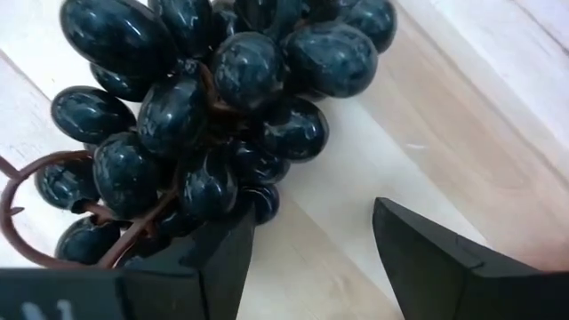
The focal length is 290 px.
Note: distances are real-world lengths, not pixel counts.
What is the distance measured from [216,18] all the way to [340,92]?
0.141ft

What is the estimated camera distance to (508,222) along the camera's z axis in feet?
0.357

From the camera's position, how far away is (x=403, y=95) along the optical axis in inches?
4.22

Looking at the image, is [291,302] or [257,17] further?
[291,302]

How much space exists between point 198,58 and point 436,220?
10.2 cm

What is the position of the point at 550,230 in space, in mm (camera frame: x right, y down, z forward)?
(98, 26, 108)

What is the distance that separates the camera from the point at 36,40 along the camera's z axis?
11.6 centimetres

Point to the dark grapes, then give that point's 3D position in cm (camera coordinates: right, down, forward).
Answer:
(196, 98), at (-2.3, -1.6, 7.2)

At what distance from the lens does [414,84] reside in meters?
0.107

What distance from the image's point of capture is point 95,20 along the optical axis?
0.063m

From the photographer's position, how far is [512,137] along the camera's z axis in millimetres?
106

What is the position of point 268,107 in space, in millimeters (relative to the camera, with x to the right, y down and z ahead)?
(-5, -14, 75)

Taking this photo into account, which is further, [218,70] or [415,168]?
[415,168]

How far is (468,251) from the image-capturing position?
6.5 cm

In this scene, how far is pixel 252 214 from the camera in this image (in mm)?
96

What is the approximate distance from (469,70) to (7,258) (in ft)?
0.669

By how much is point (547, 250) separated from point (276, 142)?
0.372 ft
